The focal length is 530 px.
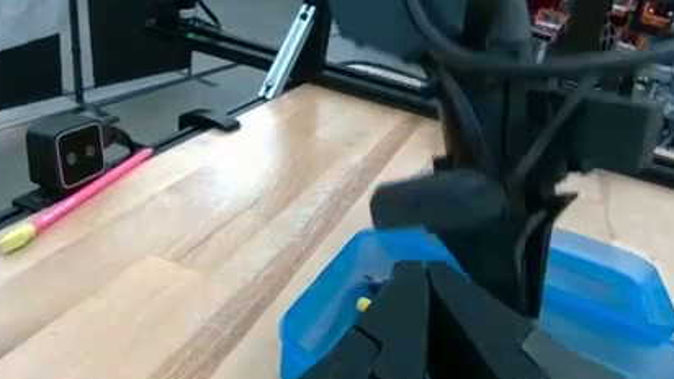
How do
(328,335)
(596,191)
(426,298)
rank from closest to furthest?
(426,298) → (328,335) → (596,191)

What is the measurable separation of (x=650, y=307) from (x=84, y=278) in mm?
386

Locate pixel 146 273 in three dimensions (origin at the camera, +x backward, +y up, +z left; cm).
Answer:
(-34.6, -5.3, 12.0)

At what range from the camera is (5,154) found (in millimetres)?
2135

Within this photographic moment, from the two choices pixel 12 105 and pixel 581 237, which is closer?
pixel 581 237

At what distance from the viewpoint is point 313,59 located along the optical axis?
747 mm

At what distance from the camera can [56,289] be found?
12.69 inches

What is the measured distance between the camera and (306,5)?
0.714 meters

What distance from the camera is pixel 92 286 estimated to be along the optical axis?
0.328 m

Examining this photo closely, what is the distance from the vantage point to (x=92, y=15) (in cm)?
248.9

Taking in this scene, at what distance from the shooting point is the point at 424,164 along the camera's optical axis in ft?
1.896

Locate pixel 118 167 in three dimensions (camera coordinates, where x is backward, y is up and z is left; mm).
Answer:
(-447, 18, 177)

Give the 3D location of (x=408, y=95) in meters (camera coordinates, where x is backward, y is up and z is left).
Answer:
(-0.736, 0.130, -0.100)

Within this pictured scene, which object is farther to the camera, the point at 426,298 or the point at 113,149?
the point at 113,149

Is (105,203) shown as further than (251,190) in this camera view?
No

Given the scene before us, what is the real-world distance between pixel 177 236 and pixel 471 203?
0.242m

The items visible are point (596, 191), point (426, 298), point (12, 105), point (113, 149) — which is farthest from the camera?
point (12, 105)

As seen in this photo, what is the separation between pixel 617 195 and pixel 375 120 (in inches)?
11.86

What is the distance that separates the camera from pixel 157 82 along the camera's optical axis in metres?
3.058

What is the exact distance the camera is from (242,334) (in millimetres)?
314

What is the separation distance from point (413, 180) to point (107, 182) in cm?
28.6

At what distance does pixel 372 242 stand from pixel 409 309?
283mm

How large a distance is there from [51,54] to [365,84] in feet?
6.889
